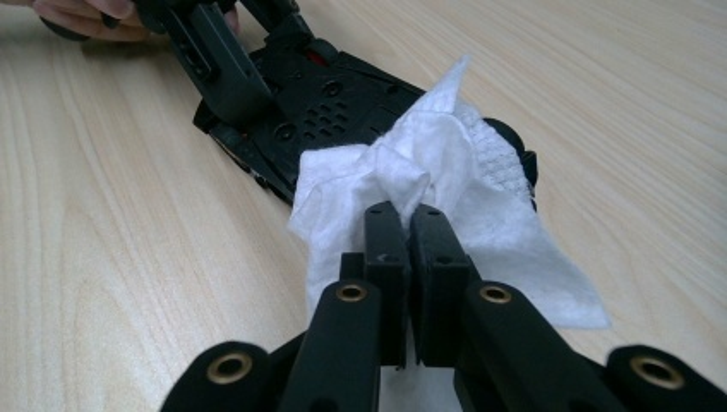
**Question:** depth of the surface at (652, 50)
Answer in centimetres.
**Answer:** 25.1 centimetres

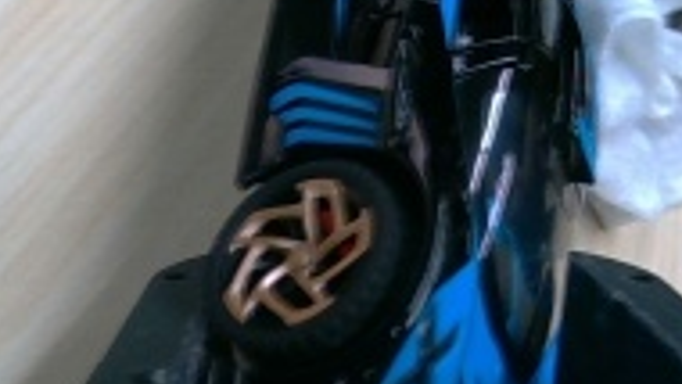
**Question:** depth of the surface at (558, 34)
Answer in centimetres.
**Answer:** 9.6 centimetres

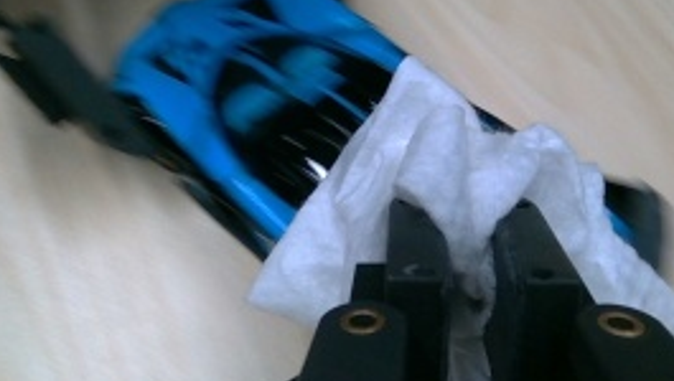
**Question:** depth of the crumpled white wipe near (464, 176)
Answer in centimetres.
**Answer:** 8.0 centimetres

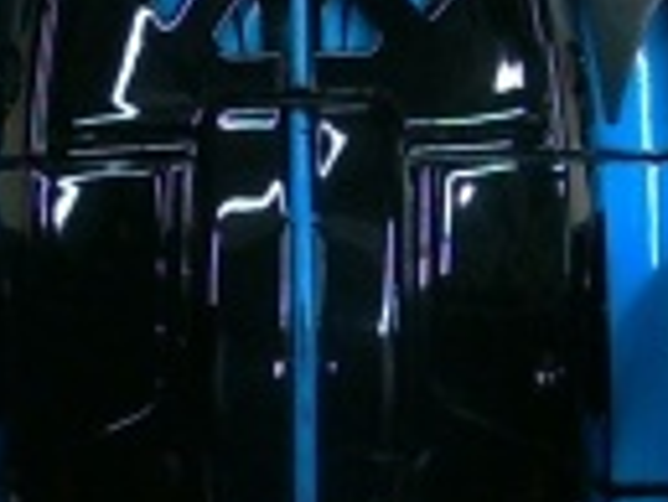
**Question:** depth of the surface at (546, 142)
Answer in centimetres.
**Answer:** 7.0 centimetres

